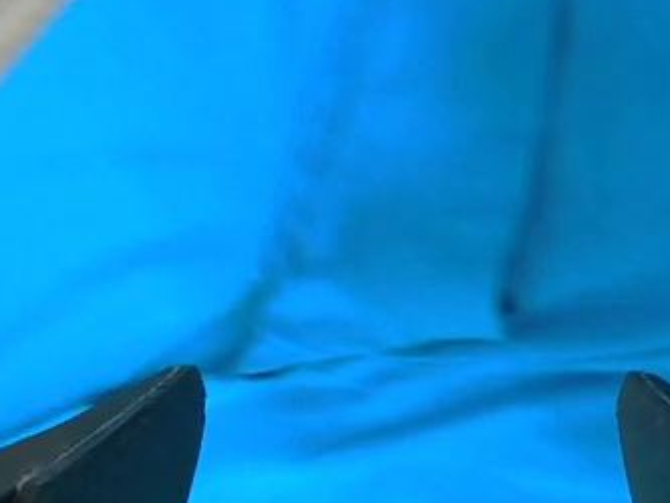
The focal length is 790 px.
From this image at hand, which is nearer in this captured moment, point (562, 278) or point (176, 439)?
point (176, 439)

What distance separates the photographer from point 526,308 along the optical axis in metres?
0.204

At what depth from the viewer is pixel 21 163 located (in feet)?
0.926

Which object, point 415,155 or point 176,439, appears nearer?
point 176,439

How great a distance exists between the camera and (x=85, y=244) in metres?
0.276

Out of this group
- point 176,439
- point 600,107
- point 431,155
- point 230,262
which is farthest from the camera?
point 230,262

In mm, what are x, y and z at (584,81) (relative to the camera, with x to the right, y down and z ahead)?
(60, -41, 185)

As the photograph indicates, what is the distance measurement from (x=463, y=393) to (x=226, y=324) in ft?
0.265

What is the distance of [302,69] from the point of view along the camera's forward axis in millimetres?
219

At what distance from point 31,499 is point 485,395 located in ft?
0.482

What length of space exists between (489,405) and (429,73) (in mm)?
91

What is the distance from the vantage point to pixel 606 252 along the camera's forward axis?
0.628 feet

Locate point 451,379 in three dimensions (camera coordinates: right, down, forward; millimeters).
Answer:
(33, 36, 218)

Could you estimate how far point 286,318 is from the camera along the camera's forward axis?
0.241 meters

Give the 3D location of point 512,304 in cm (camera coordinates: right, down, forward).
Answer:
(4.7, 1.4, 20.6)

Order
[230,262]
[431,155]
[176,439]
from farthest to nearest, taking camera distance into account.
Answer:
[230,262] → [431,155] → [176,439]

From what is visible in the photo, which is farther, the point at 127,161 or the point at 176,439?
the point at 127,161

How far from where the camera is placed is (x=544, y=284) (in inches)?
7.90

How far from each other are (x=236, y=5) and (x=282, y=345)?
0.099 metres

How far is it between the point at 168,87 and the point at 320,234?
65mm

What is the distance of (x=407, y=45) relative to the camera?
20.4 centimetres

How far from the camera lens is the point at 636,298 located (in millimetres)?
190

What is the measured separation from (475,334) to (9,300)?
7.25 inches
